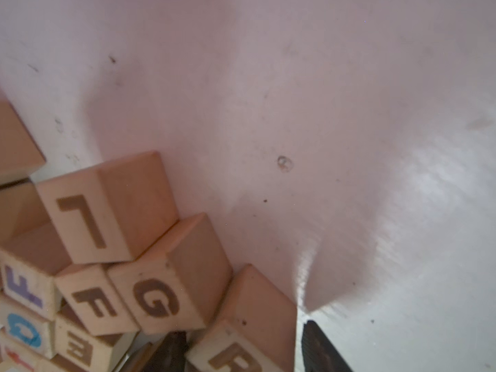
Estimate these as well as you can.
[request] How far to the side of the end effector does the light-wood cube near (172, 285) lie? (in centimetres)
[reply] My estimate is 2.6 centimetres to the left.
